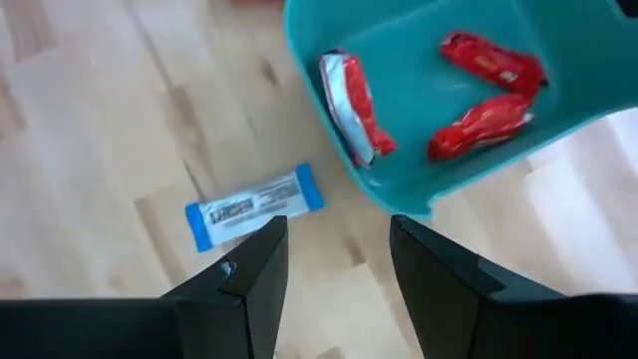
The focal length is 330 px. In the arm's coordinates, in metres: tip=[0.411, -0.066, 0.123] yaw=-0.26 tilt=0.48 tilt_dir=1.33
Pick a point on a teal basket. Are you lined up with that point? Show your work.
Teal basket: at (579, 33)
Spot straight below the gripper: (334, 222)
Error right in the image ≈ 0.167 m
Error up in the image ≈ 0.128 m
Image right, in the arm's axes = (cos(yaw), sin(yaw)) = (cos(-0.26), sin(-0.26)) = (0.966, -0.257)
Image up, in the arm's axes = (-sin(yaw), cos(yaw)) = (0.257, 0.966)
Move = error right × image right + error up × image up = 0.167 × (0.966, -0.257) + 0.128 × (0.257, 0.966) = (0.194, 0.081) m
Goal = tip + move = (0.411, -0.066) + (0.194, 0.081) = (0.605, 0.015) m
Length of the move = √(0.194² + 0.081²) = 0.210 m
Lined up (within 0.02 m)? 0.210 ≥ 0.02, so no
